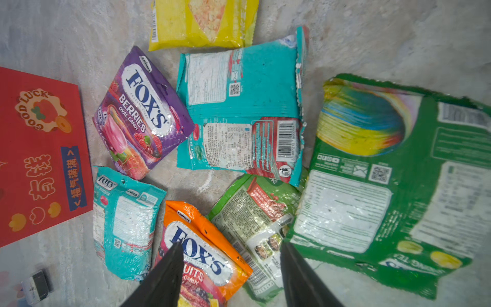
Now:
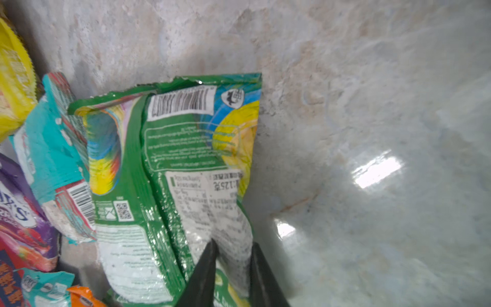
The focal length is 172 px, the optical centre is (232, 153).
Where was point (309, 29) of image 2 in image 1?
out of view
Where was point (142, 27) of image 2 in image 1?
[390, 30]
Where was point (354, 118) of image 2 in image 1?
out of view
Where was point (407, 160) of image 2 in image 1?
out of view
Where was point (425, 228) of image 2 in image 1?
out of view
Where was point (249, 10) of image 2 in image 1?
out of view
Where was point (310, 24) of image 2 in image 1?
out of view
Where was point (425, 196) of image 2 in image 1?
out of view
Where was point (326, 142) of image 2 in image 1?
out of view
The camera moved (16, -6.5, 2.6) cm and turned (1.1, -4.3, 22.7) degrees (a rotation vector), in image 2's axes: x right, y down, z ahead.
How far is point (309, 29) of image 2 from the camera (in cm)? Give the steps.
Match in image 1: out of view, so can't triangulate
Estimated depth ~ 8.2 cm
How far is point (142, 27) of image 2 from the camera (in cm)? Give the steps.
Match in image 1: (390, 30)
Lens distortion: small, but non-square pixels can throw off triangulation
Estimated depth ~ 11.6 cm
